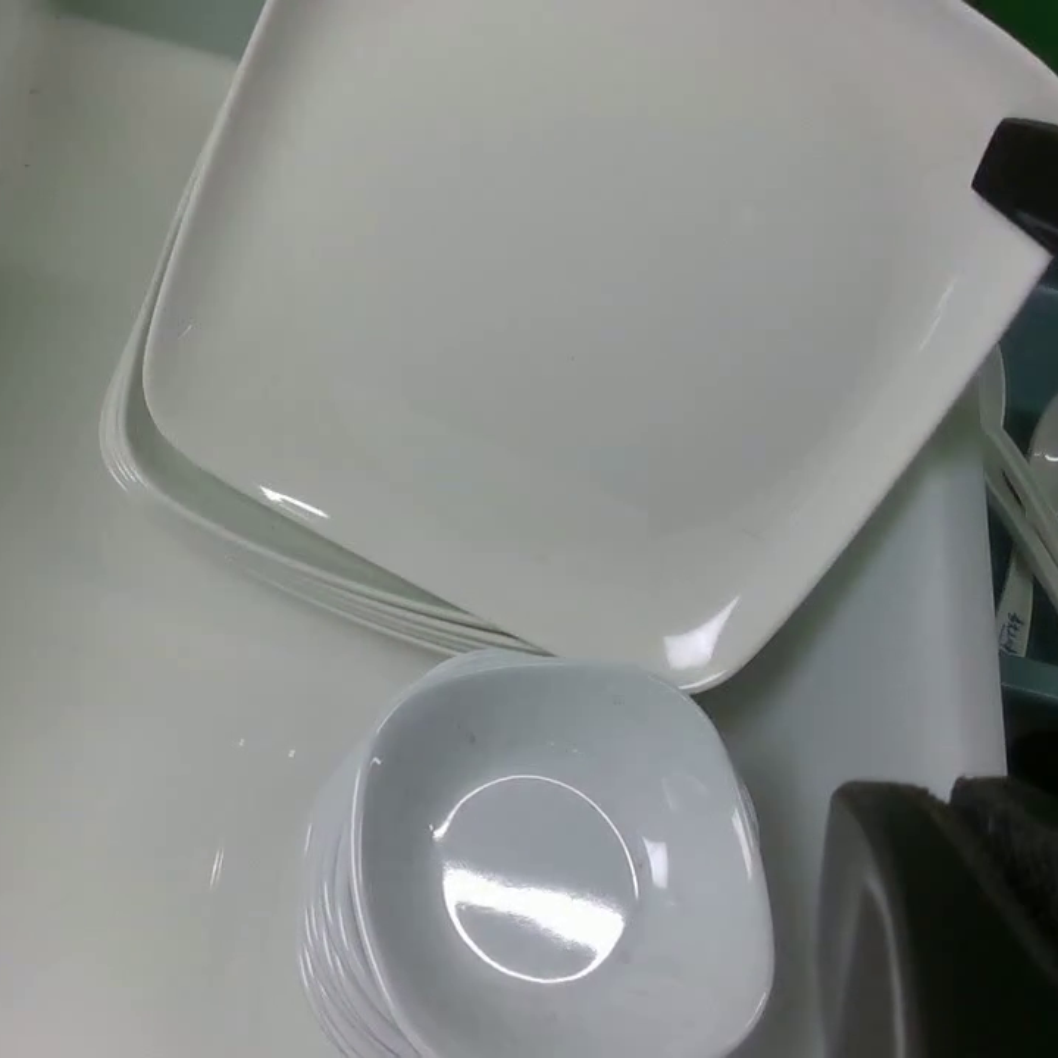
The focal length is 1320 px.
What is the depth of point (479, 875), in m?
0.410
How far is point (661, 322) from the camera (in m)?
0.456
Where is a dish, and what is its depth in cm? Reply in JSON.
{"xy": [619, 497], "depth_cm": 48.8}
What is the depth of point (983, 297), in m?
0.409
